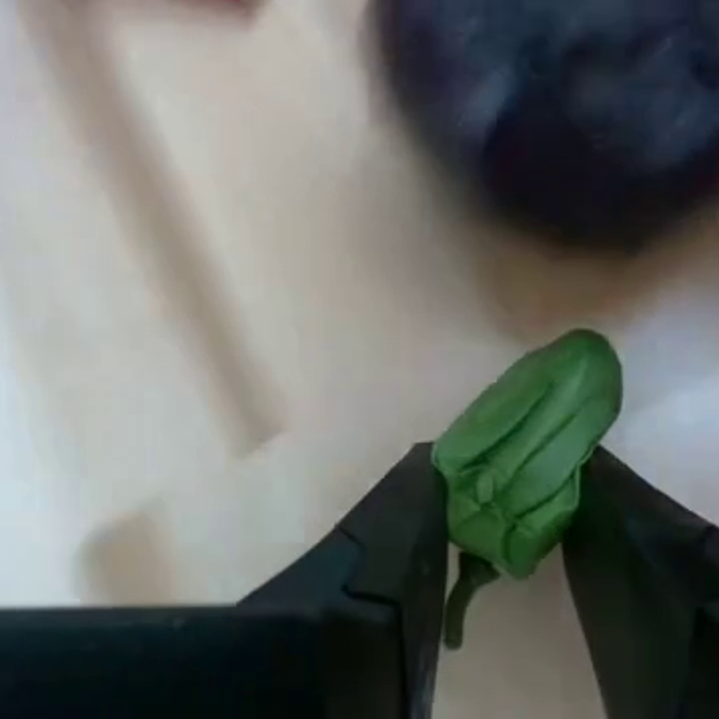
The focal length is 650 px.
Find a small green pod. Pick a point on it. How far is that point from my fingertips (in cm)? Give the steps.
Where the fingertips would meet: pixel (505, 474), depth ≈ 10.9 cm
Small green pod: pixel (531, 449), depth ≈ 9.2 cm
Ahead = object depth - fingertip depth = 9.2 - 10.9 = -1.7 cm
Right of the fingertips ≈ 0.2 cm
Down from the fingertips ≈ -0.6 cm
Distance = √(ahead² + right² + down²) = √((-1.7)² + 0.2² + (-0.6)²) = 1.8 cm
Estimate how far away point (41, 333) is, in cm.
12.9
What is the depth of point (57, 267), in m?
0.132
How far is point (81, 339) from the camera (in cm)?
12.8
